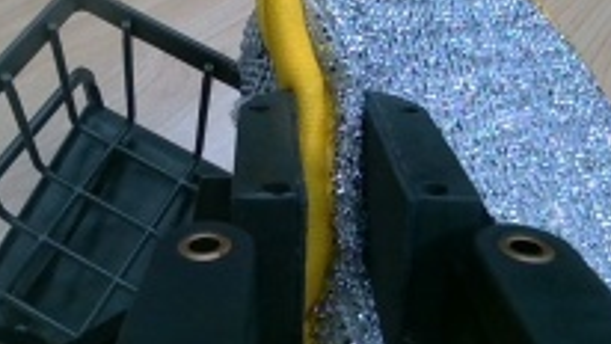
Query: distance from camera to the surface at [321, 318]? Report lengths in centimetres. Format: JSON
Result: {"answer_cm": 9}
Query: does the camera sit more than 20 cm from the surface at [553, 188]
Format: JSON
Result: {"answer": false}
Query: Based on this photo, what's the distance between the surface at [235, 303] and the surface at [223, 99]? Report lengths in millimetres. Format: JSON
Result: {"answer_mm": 235}
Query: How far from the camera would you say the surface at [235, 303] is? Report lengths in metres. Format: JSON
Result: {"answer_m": 0.06}
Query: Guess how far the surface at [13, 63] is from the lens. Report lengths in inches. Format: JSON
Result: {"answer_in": 6}
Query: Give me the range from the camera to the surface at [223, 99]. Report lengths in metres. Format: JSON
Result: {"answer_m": 0.29}
